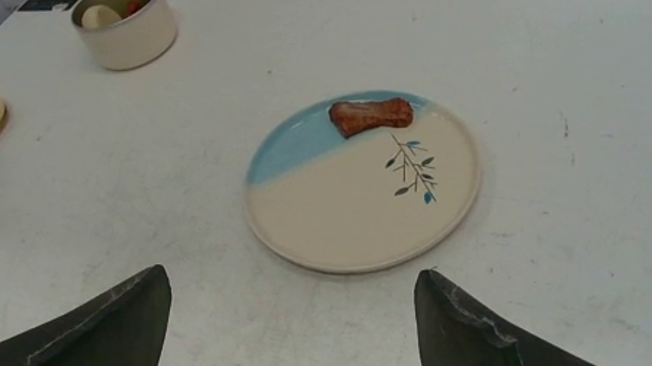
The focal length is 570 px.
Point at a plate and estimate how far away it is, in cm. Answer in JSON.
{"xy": [360, 204], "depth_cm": 48.0}
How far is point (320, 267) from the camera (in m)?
0.447
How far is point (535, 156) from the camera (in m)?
0.480
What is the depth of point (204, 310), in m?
0.457
